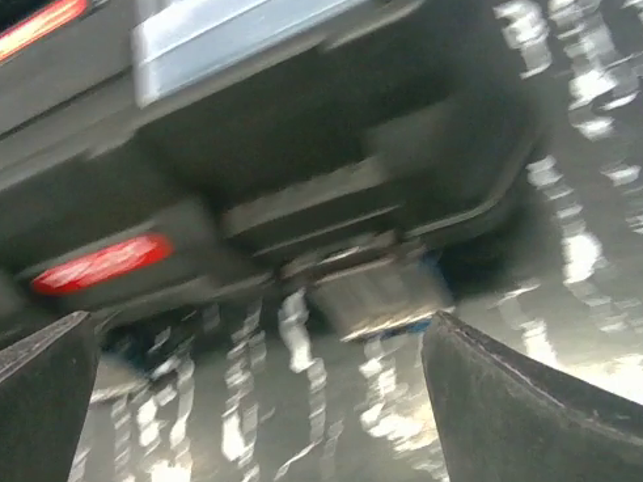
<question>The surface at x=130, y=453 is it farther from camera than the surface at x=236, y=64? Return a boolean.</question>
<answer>True</answer>
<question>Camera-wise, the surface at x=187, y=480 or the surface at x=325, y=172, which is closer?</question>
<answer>I'd say the surface at x=325, y=172.</answer>
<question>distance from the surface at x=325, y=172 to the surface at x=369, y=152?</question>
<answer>Roughly 0.8 inches.</answer>
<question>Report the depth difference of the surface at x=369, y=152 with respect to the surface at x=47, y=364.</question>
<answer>Roughly 4.7 inches.</answer>
